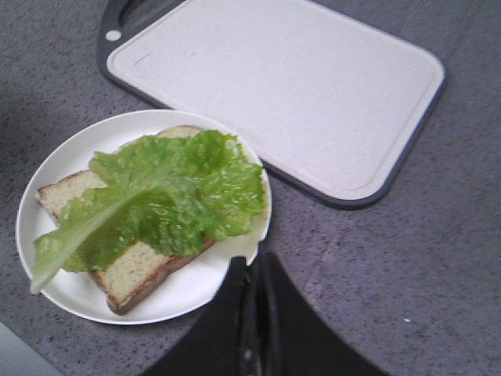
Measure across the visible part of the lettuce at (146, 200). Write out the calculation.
Real size ≈ 14.0 cm
Edge pixels: (59, 221), (260, 173)
Size in the image = √((260 − 59)² + (221 − 173)²) = 207 px
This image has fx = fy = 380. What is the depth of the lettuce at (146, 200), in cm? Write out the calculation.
Distance from the camera = focal length × real size ÷ size in the image = 380 × 14.0 ÷ 207 = 25.7 cm
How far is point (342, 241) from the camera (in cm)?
30.7
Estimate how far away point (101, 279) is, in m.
0.249
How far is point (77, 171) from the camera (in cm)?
31.5
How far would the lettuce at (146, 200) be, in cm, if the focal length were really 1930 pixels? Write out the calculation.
Distance from the camera = focal length × real size ÷ size in the image = 1930 × 14.0 ÷ 207 = 130.5 cm
